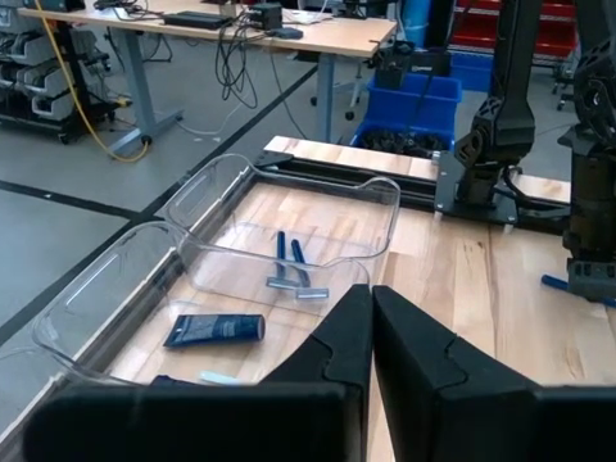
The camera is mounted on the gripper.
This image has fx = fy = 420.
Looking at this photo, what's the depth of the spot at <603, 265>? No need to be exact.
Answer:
42 cm.
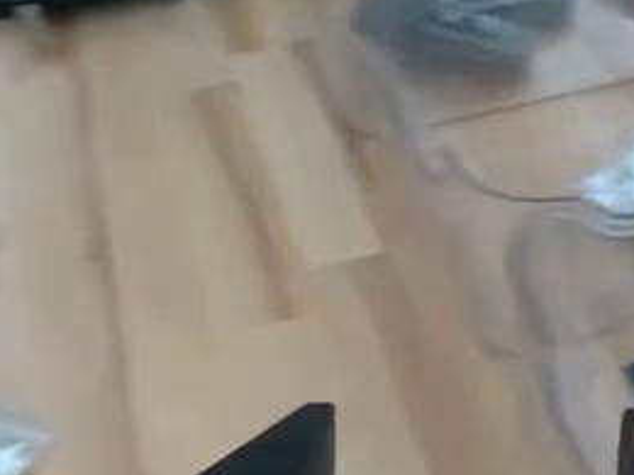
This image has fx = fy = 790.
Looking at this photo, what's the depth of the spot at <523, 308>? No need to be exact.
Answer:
37 cm.
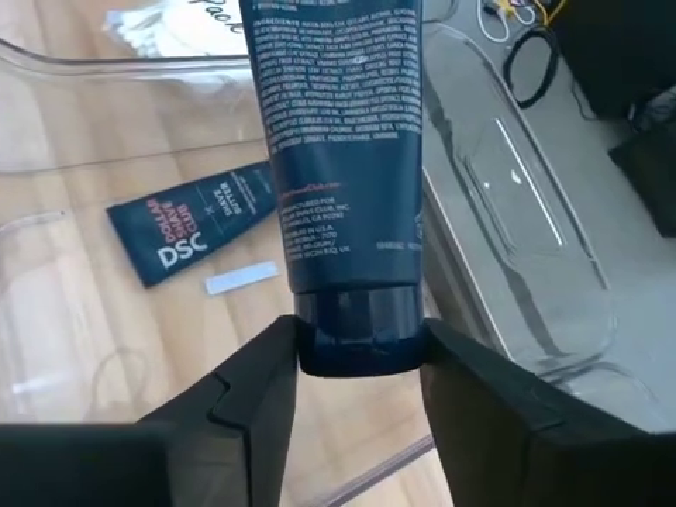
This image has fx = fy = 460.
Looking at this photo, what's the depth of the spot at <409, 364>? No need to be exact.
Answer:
10 cm.
